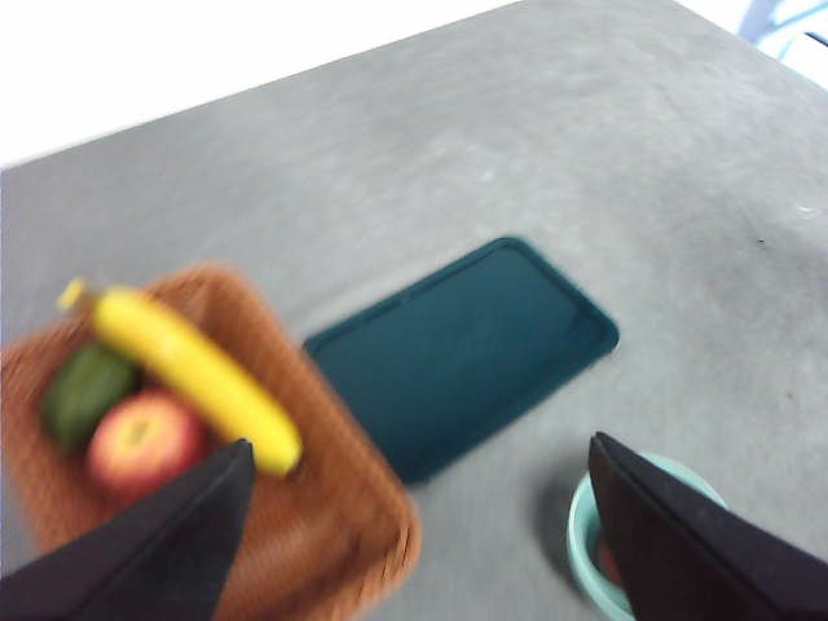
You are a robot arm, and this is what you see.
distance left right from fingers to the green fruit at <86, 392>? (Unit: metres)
Roughly 0.233 m to the left.

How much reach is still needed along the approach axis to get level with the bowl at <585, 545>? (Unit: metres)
About 0.240 m.

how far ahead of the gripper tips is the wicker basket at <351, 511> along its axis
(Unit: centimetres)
23.5 cm ahead.

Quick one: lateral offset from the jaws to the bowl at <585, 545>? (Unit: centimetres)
Roughly 11.7 cm to the right.

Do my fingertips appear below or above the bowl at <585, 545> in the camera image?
The fingertips appear above the bowl at <585, 545> in the camera image.

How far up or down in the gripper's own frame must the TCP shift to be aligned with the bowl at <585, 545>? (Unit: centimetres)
The TCP, moving up or down in the gripper's frame to center on the bowl at <585, 545>, needs to go 24.1 cm down.

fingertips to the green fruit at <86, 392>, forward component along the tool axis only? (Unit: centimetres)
About 25.5 cm.

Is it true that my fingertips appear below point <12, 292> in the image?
Yes.

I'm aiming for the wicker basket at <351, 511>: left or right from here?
I'm going with left.

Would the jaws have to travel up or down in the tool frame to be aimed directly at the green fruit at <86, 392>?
To aim directly at the green fruit at <86, 392>, the end effector must shift, in its own frame, down.

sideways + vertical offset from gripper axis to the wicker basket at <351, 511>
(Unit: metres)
Move 0.052 m to the left and 0.207 m down.

